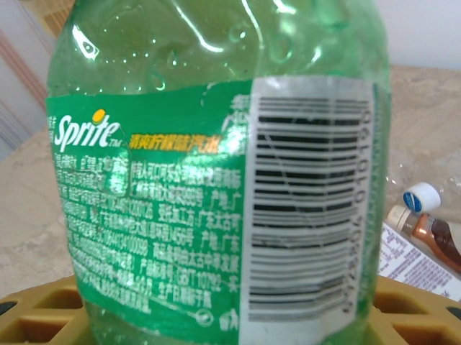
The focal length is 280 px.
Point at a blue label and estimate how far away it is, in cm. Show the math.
Position in the image: (412, 201)
Endpoints: (404, 194), (420, 210)
Span in pixels = √((420 - 404)² + (210 - 194)²) = 23 px
Actual span ≈ 2.4 cm
Depth = focal length · actual span / span in pixels = 280 · 2.4 / 23 = 29.2 cm
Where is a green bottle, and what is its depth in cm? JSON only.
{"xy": [220, 127], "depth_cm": 4.4}
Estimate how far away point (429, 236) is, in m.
0.280
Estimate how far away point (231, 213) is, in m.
0.044
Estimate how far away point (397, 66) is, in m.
0.528
